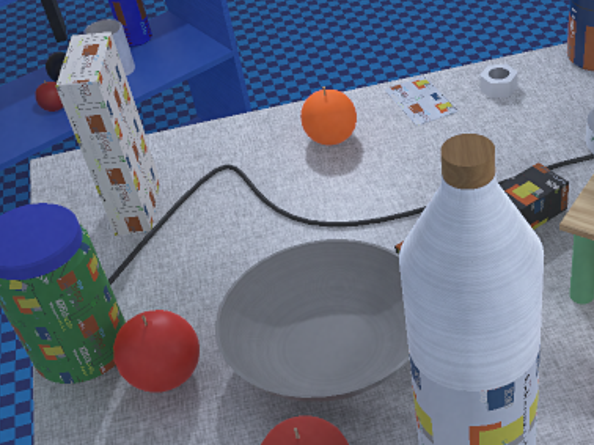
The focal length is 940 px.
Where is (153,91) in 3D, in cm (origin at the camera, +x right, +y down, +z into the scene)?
(-30.1, -27.4, 211.0)

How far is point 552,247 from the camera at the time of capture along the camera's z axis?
890mm

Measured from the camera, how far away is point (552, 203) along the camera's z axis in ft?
2.977

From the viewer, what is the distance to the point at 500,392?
0.583 m

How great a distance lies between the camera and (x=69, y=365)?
2.724ft

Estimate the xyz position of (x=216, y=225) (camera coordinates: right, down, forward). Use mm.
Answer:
(-82, 4, 990)

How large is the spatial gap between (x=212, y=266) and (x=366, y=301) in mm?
168

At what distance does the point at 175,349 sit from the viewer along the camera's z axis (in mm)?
792

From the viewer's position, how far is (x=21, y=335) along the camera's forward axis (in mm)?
820

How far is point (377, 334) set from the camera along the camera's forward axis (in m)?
0.834

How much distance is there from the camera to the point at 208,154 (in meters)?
1.085

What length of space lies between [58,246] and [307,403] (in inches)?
9.24

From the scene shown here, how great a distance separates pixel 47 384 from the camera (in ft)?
2.813

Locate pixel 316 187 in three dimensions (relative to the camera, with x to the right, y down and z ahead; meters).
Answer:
(0.021, -0.036, 1.013)
